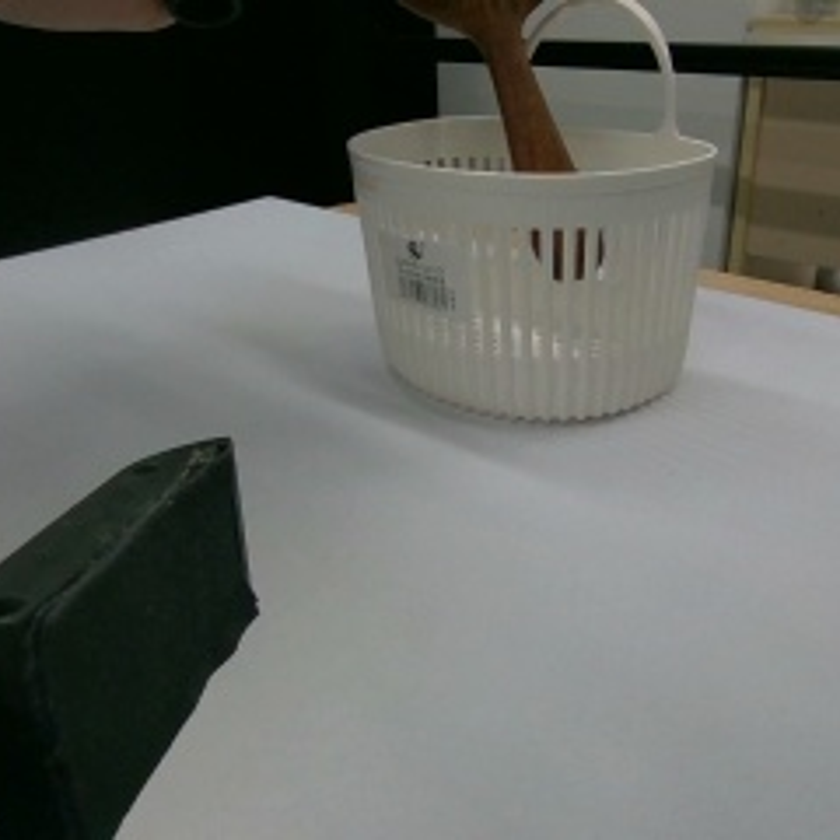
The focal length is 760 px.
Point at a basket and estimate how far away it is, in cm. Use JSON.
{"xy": [537, 278], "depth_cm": 28.3}
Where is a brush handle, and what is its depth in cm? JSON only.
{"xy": [519, 106], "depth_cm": 32.2}
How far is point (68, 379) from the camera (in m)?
0.35
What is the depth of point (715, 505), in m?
0.26
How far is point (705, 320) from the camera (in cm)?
41.9
